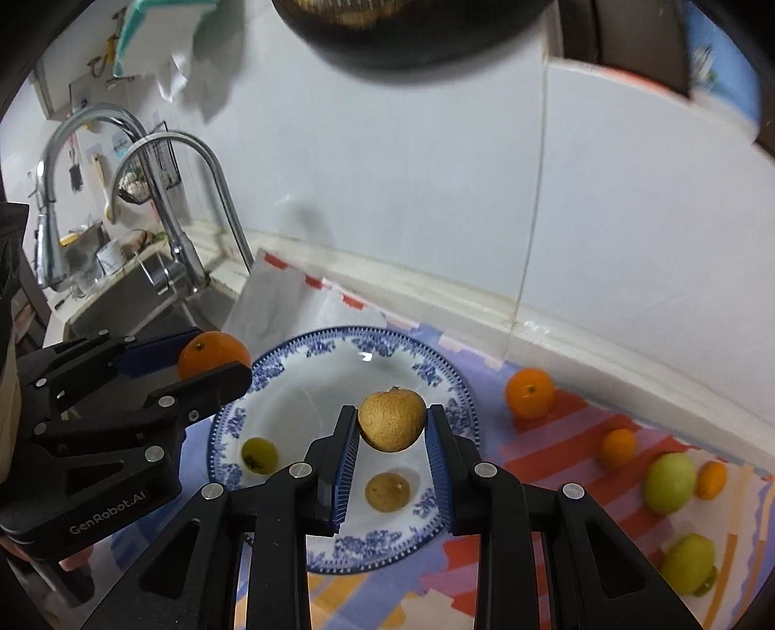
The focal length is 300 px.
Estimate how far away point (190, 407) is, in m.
0.098
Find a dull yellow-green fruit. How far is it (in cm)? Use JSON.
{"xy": [391, 418], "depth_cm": 10.5}
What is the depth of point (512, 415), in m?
0.223
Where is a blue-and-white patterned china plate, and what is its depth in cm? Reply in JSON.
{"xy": [297, 394], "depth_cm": 25.3}
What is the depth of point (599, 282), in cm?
17.2
